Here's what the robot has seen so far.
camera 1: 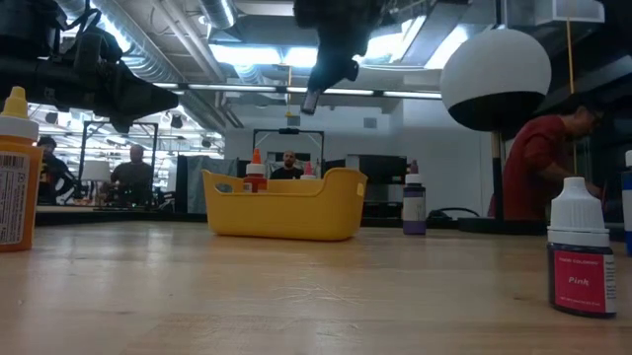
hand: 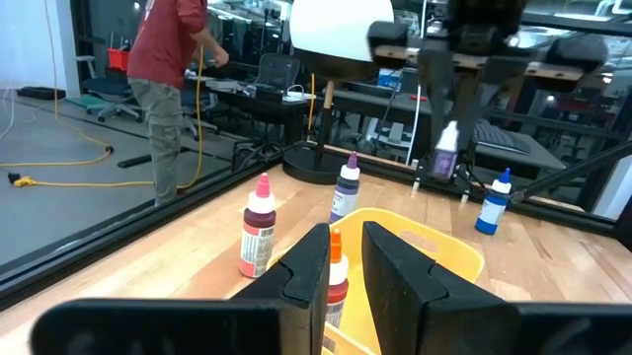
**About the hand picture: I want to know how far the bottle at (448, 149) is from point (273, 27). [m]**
3.98 meters

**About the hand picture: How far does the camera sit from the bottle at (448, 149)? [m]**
0.27 meters

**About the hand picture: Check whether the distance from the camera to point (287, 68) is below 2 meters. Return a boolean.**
False

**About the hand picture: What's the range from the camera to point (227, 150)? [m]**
3.48 meters

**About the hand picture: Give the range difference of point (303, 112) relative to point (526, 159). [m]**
1.60 meters

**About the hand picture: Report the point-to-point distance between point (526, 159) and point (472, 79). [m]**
0.87 meters

